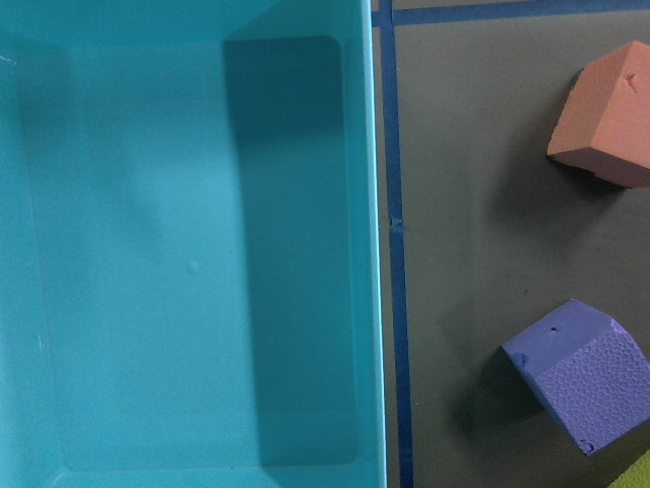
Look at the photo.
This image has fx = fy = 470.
How far off is point (86,171) from point (410,356)? Use centimetres.
Answer: 26.0 cm
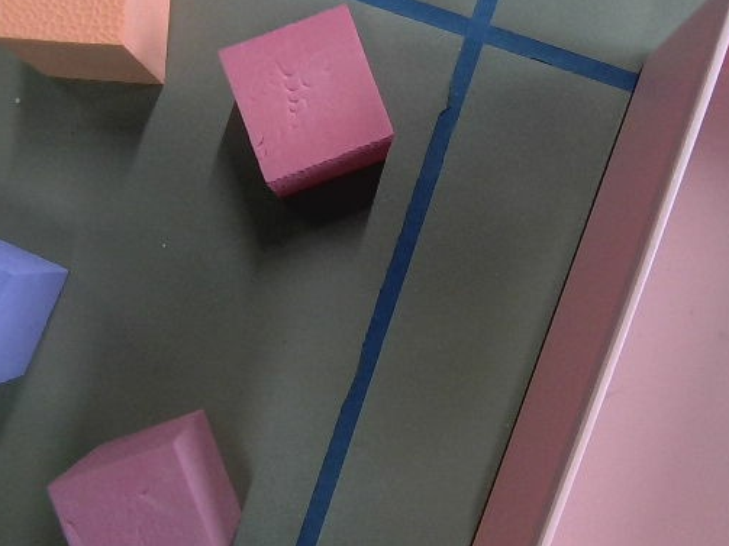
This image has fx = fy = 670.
How far off is point (177,103) from point (325,97)? Use centimetres.
Answer: 9.7 cm
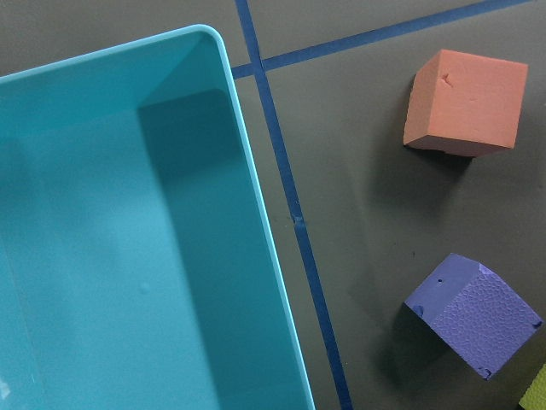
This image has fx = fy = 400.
How far off is point (20,326) from point (444,131)? Use centimetres.
Answer: 37.9 cm
